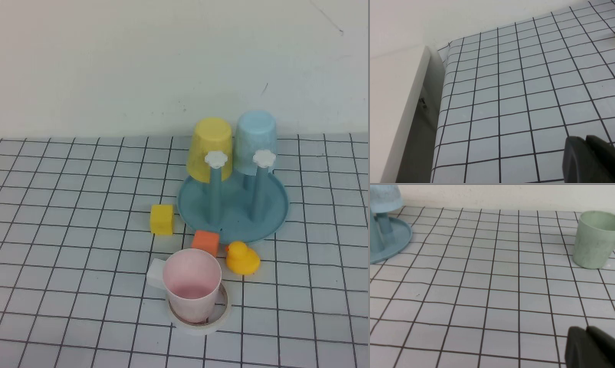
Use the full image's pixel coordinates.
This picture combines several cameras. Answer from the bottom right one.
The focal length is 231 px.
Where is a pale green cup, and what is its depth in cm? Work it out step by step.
Location: (594, 238)
Edge pixels: (590, 268), (600, 211)
Span in pixels = √((600 − 590)² + (268 − 211)²) = 58 px
Actual span ≈ 10.0 cm
Distance = focal length × actual span ÷ span in pixels = 231 × 10.0 ÷ 58 = 39.8 cm
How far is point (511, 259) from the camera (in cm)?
41.5
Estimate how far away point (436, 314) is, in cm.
31.3
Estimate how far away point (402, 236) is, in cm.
44.2
